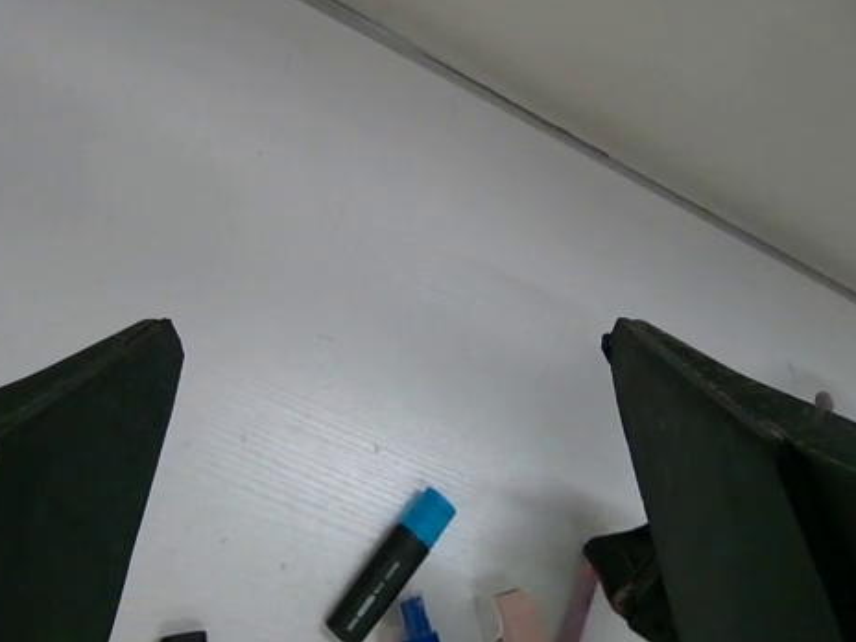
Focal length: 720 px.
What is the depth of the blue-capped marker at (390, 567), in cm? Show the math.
Physical size ≈ 10.5 cm
Opposite edges: (338, 639), (442, 497)
Size in pixels = sqrt((442 - 338)^2 + (639 - 497)^2) = 176 px
Depth = focal length * physical size / size in pixels = 720 * 10.5 / 176 = 43.0 cm
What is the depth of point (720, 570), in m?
0.098
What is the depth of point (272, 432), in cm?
45.8
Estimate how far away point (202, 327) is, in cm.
46.6
